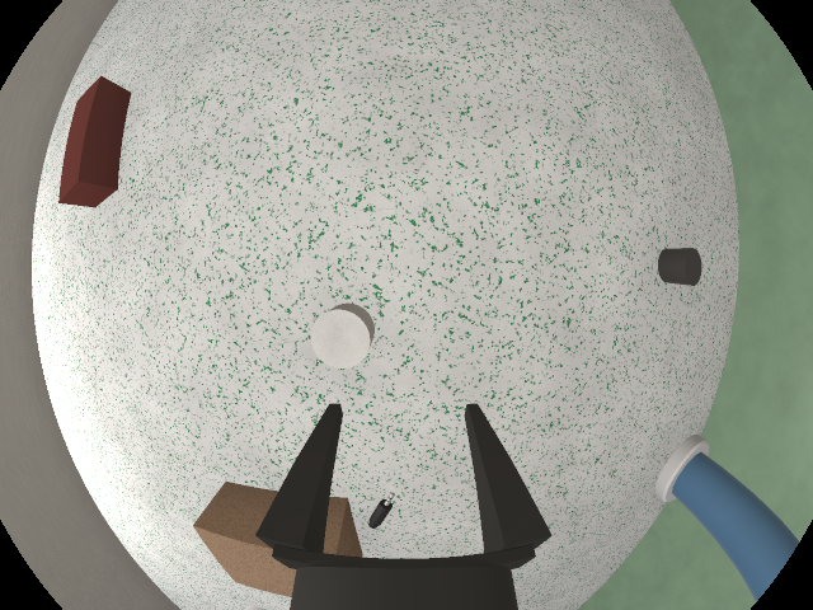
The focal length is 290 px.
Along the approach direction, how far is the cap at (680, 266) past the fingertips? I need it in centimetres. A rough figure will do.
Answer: Approximately 3 centimetres
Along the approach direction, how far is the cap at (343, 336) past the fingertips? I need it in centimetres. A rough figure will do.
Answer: Approximately 1 centimetre
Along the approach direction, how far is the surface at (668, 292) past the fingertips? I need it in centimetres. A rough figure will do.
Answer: Approximately 4 centimetres
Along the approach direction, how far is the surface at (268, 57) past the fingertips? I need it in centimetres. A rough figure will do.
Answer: Approximately 10 centimetres
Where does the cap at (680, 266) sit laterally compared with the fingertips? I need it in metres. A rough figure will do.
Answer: Right by 0.20 metres
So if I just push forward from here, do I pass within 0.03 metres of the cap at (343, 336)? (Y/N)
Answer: N
